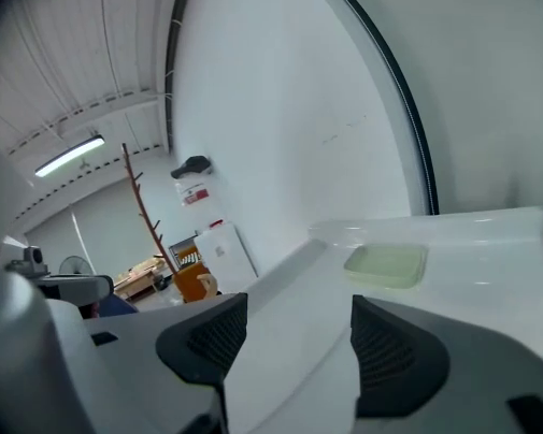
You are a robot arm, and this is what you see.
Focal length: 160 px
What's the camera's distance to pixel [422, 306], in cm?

Pixel [422, 306] sits about 13.8 centimeters away.

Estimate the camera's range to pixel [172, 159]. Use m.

Approximately 3.630 meters.

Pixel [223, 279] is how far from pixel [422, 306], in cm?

roughly 115.2 centimeters

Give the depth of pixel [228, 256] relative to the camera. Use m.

That's 1.130 meters.

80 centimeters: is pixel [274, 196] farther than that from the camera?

no

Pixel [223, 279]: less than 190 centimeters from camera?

yes

